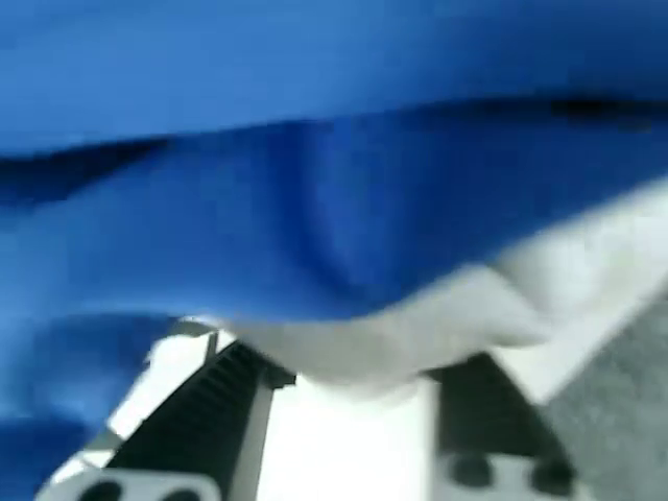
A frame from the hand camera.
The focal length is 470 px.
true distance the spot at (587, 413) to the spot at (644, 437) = 0.023 m
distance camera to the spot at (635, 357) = 0.132 m
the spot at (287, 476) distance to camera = 0.146 m
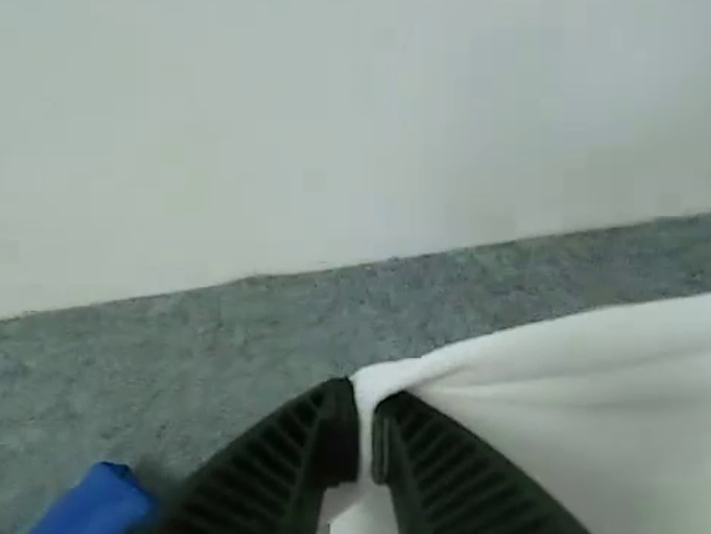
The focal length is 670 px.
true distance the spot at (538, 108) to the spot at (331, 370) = 0.226 m
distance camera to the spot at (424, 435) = 0.113 m
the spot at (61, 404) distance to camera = 0.469 m
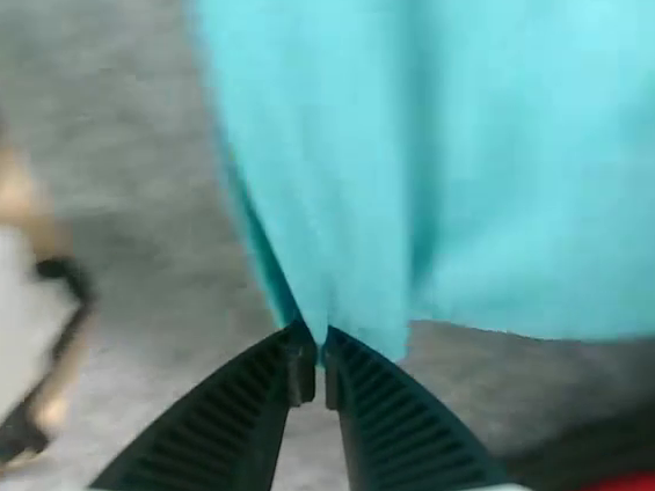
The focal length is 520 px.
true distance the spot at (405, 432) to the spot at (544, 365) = 0.082 m
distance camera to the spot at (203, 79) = 0.132 m
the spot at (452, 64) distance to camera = 0.118 m
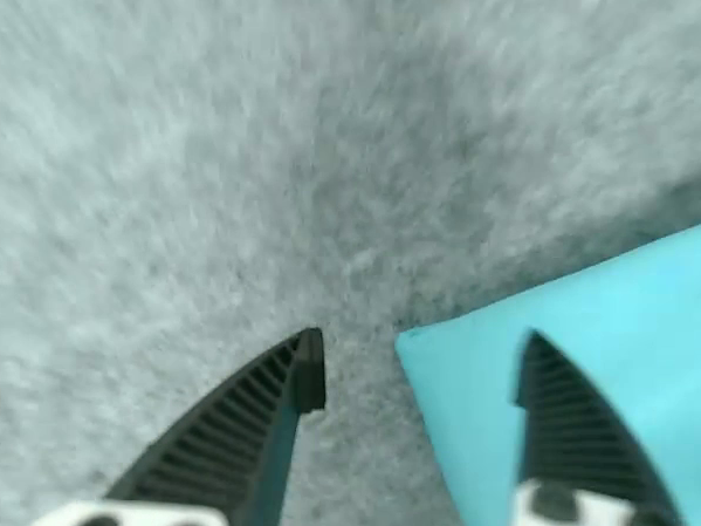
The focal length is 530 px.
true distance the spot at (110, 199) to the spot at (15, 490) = 0.104 m
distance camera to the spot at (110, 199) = 0.179 m
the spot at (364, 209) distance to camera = 0.179 m
